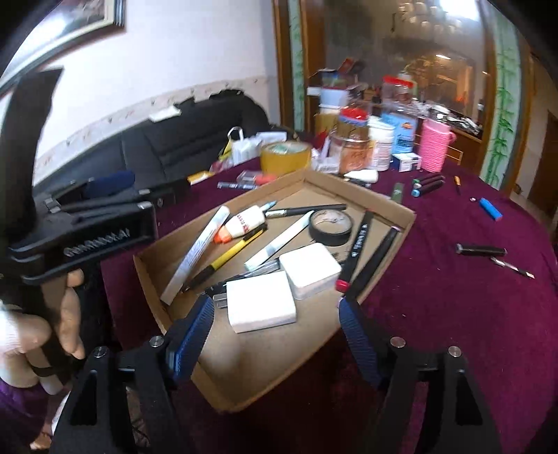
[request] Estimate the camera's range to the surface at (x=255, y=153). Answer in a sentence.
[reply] The camera sees the surface at (x=255, y=153) at a depth of 0.947 m.
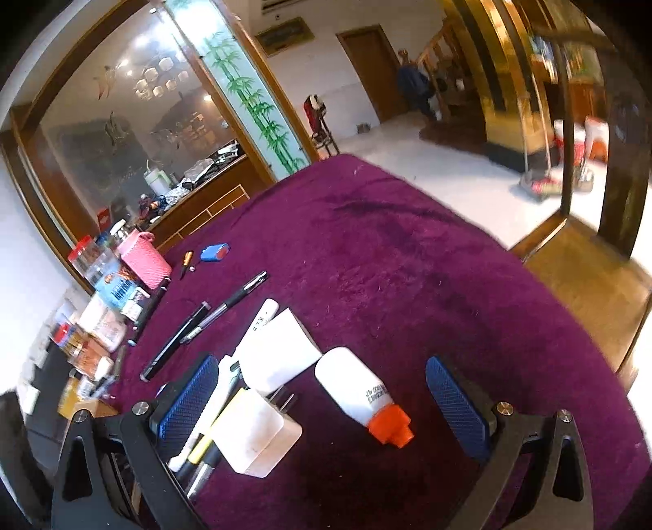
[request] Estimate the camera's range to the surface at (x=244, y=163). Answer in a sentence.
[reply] The camera sees the surface at (x=244, y=163) at a depth of 1.058 m.
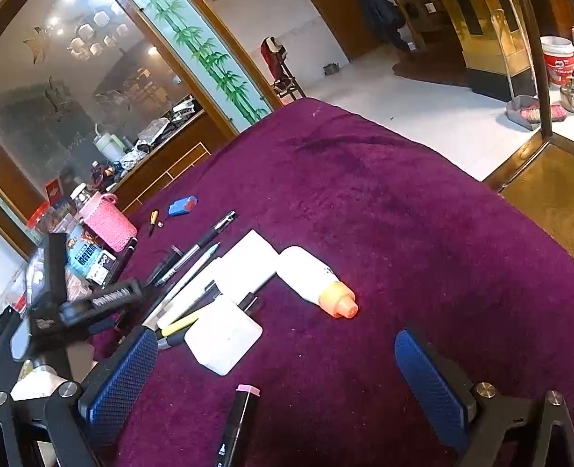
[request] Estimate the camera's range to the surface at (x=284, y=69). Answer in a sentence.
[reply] The camera sees the surface at (x=284, y=69) at a depth of 2.880 m.
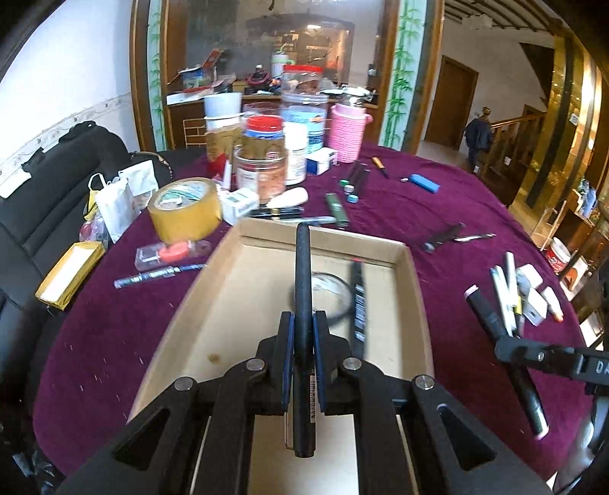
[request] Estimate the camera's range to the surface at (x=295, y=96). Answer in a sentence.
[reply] The camera sees the surface at (x=295, y=96) at a depth of 0.393 m.
